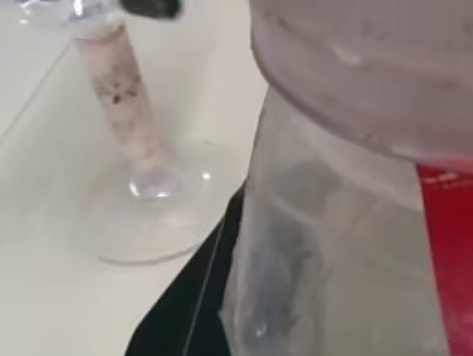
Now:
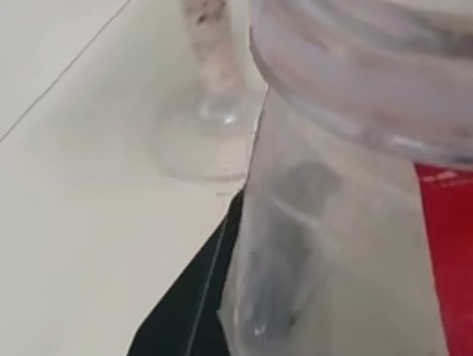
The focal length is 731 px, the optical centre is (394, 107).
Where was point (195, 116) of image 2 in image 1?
[125, 195]
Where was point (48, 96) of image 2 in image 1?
out of view
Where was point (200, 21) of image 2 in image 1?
[115, 100]
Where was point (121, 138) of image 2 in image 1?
[51, 225]
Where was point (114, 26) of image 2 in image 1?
[36, 102]
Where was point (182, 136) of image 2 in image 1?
[114, 216]
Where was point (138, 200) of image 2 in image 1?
[73, 293]
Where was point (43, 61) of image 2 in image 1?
out of view
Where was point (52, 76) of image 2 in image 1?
out of view
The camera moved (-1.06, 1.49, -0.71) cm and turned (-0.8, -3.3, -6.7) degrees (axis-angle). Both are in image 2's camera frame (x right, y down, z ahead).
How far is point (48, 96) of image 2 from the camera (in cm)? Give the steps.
Match in image 1: out of view, so can't triangulate
Depth ≈ 33.8 cm
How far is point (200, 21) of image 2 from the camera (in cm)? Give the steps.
Match in image 1: (115, 100)
Lens distortion: small
Corrected for the turn = (115, 100) rotated by (0.8, 3.3, 6.7) degrees = (165, 61)
Parallax in y = 61 − 21 = 40 px
Pixels from centre = 61 − 107 = -46 px
Depth = (focal length × move down − pixels from centre × move ahead) ÷ parallax = (731 × 1.49 − (-46) × (-0.71)) ÷ 40 = (1089.19 − 32.66) ÷ 40 = 1056.53 ÷ 40 = 26.4 cm
